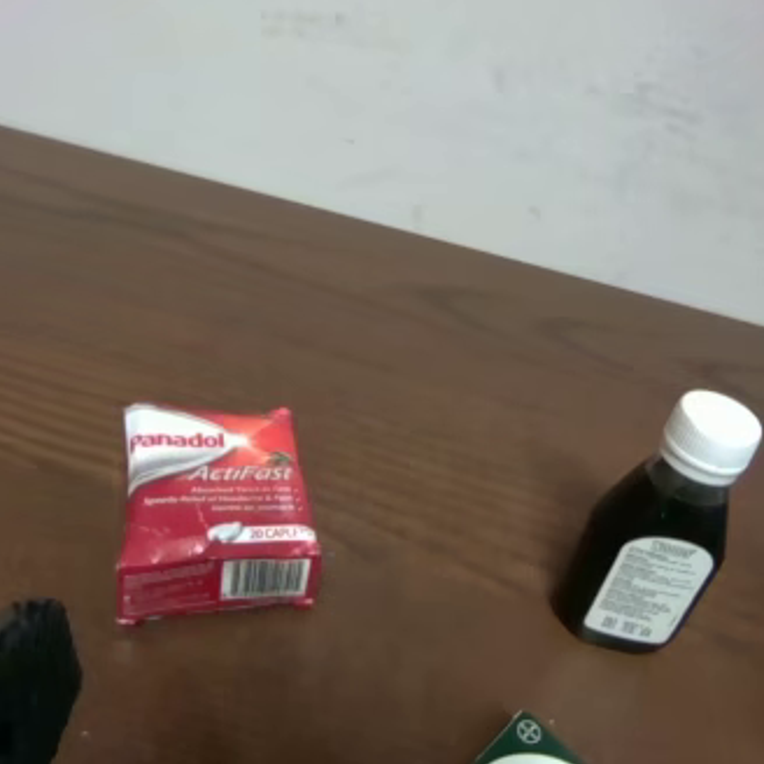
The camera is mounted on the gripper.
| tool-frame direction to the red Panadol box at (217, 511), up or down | Down. |
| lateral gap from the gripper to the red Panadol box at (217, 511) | Left 7.2 cm. |
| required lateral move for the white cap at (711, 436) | Right. |
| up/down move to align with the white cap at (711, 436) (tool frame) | Down 6.2 cm. |
